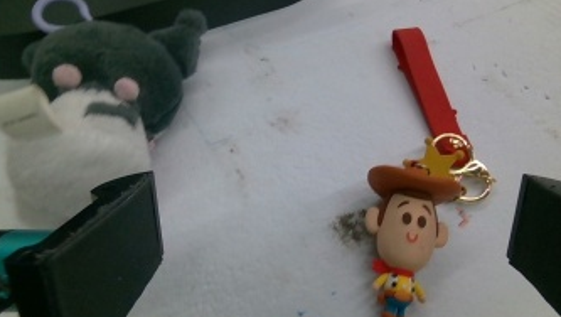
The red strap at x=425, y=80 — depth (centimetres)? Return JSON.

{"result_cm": 22.1}

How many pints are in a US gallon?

Eight pints

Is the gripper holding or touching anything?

The gripper doesn't appear to be holding anything.

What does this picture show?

A cowboy figure keychain with a red strap and a dark grey and white plush toy lie on a marked white surface, with black gripper fingers at the edges.

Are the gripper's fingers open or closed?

They are open.

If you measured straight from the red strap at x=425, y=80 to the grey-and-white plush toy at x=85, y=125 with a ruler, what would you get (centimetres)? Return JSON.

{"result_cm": 18.4}

